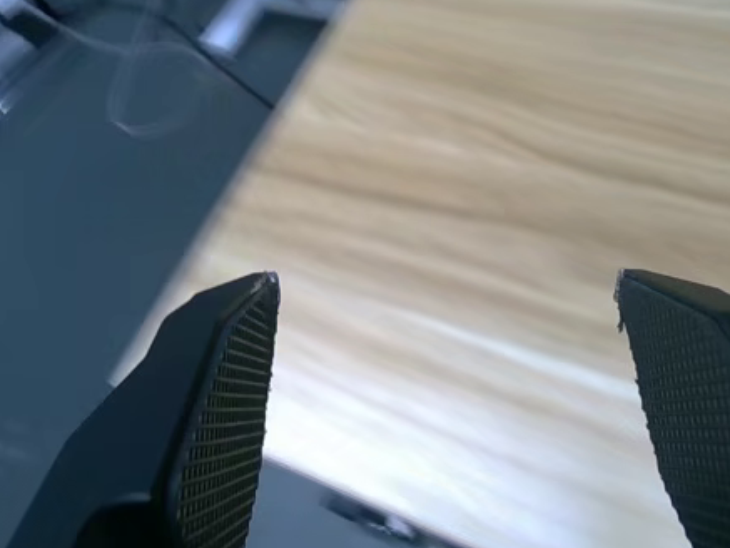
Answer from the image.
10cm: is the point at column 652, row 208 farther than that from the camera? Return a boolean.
true
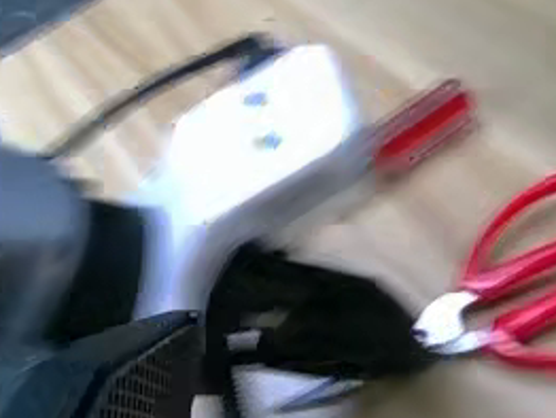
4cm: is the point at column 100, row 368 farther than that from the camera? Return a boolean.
true
